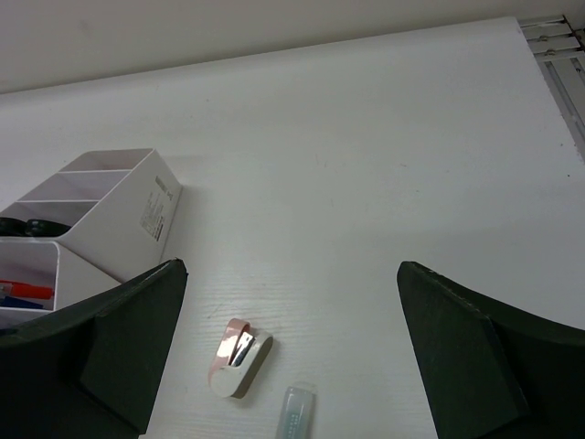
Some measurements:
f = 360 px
How far into the scene is the surface at (31, 170), counting from the camera, in centimetres?
Maybe 52.5 centimetres.
Quick one: depth of the surface at (196, 75), in centimetres?
Its depth is about 56.1 centimetres.
I need the actual distance from the surface at (131, 322) to the surface at (196, 75), not the on-screen one. [centimetres]
Around 53.3 centimetres.
So how far away from us is the surface at (508, 326) in this picture, in centimetres?
Somewhere near 7.7 centimetres.
please estimate depth for the surface at (192, 105)
[centimetres]
About 52.7 centimetres.
What is the distance between the camera and the surface at (524, 280), in centimetres?
It's roughly 32.0 centimetres from the lens.
What depth would a depth sensor at the camera report for the surface at (564, 127), in centimetres?
Looks like 38.9 centimetres.
